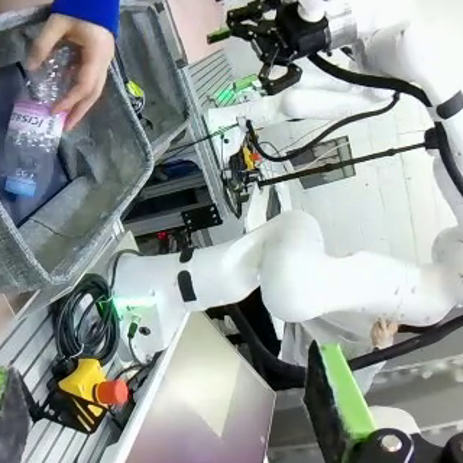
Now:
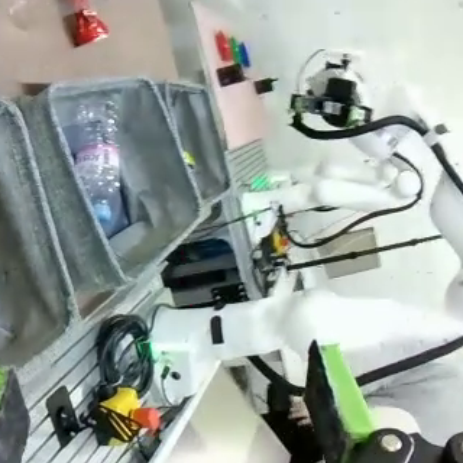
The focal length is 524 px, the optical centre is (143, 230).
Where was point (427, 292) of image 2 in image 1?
[405, 199]
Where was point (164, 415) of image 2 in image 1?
[135, 376]
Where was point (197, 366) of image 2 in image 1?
[167, 321]
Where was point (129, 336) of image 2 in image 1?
[88, 296]
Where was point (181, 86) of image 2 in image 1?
[122, 5]
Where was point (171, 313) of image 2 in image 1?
[134, 262]
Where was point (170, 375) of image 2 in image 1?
[138, 331]
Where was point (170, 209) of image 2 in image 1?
[115, 158]
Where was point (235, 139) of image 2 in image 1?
[194, 53]
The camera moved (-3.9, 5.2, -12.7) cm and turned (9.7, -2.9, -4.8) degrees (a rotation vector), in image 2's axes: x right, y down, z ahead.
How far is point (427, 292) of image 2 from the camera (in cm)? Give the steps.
In image 1: (405, 199)
Lens distortion: too large to triangulate
Depth ≈ 333.9 cm
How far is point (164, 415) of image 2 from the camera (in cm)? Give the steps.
In image 1: (135, 376)
Lens distortion: too large to triangulate
Depth ≈ 102.6 cm
